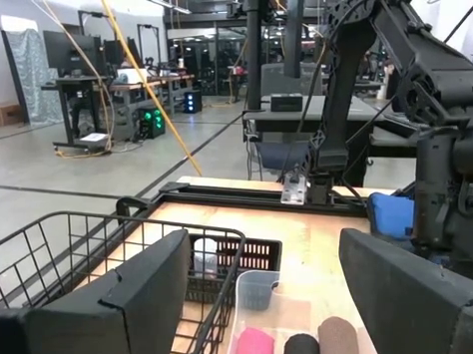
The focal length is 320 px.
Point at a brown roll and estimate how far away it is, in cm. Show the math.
Position in the image: (336, 330)
Edges: (318, 338), (356, 338)
Size in the image = 356 - 318 = 38 px
True size ≈ 3.8 cm
Distance = focal length × true size / size in the image = 320 × 3.8 / 38 = 32.0 cm
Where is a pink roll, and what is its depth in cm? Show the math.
Position in the image: (251, 344)
Edges: (237, 343), (273, 343)
Size in the image = 273 - 237 = 36 px
True size ≈ 3.8 cm
Distance = focal length × true size / size in the image = 320 × 3.8 / 36 = 33.8 cm
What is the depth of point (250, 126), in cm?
118.0
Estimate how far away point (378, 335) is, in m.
0.083
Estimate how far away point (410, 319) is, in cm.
7.1
